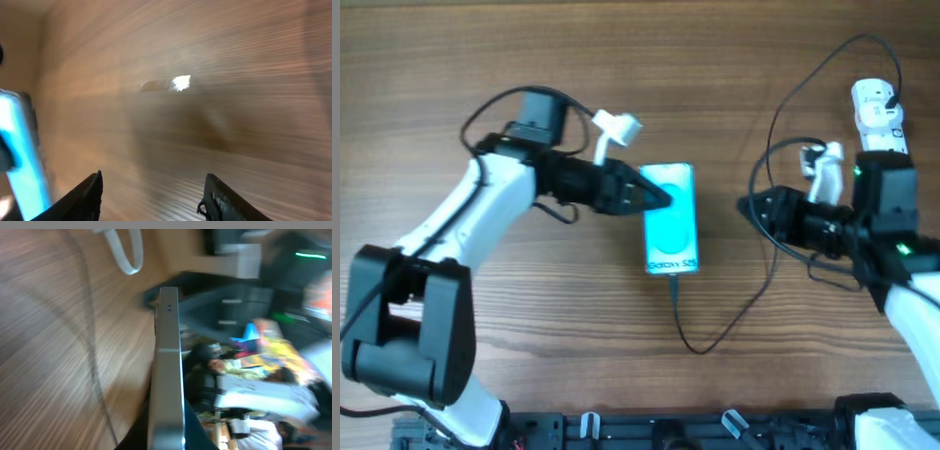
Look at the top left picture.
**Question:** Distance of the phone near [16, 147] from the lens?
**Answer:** It's about 0.14 metres away.

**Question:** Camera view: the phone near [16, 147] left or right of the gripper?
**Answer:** That's left.

